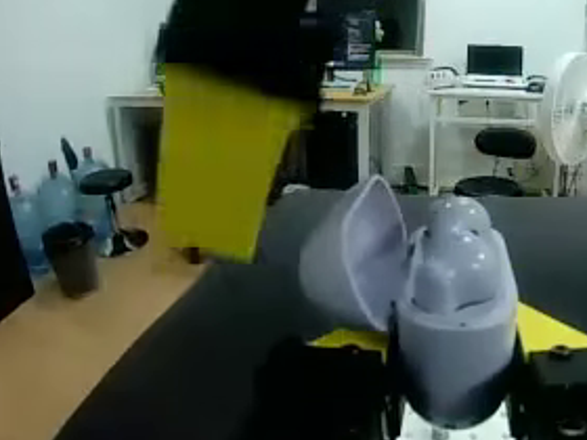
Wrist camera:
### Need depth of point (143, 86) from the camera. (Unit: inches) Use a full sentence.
The estimated depth of point (143, 86) from the camera is 112.8 in.

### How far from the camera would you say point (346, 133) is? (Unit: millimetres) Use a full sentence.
The camera is separated from point (346, 133) by 2304 mm.

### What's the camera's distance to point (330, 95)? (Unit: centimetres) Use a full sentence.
Relative to the camera, point (330, 95) sits at a depth of 218.5 cm.

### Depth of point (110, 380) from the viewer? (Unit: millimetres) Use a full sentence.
Along the camera's viewing axis, point (110, 380) is 328 mm out.

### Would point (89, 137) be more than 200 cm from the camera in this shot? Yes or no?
Yes.

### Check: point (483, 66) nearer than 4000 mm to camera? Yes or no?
Yes.

